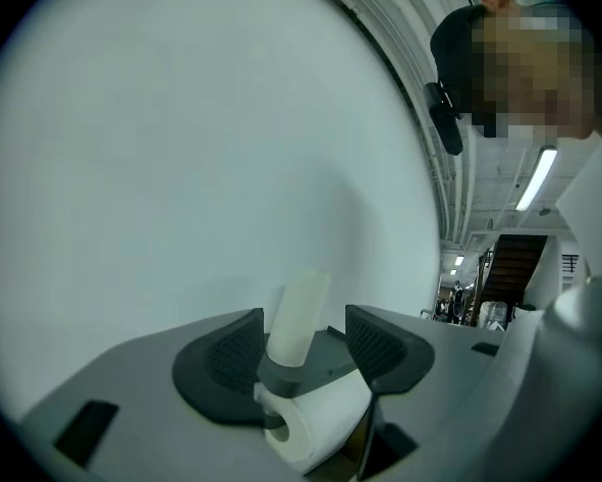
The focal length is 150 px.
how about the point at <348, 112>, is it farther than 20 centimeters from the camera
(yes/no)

Yes

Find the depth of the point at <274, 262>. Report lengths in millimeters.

191 millimeters

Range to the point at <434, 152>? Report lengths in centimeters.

109.8 centimeters

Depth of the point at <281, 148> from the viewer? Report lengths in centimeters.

18.4 centimeters

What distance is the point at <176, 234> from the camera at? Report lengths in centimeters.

12.2 centimeters

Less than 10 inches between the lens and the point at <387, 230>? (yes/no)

No

